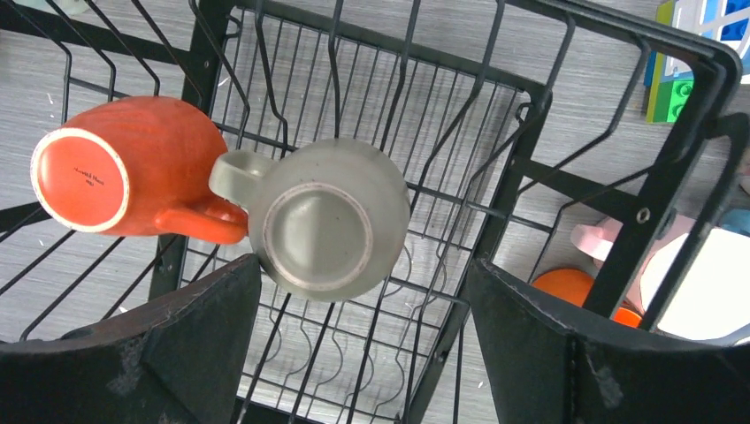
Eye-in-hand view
Would the orange cup located at (x=115, y=176) sit on the left once the photo is rotated through 180 degrees?
No
Would turning the camera to the left make the orange cup located at (x=115, y=176) drift toward the edge of the frame?
No
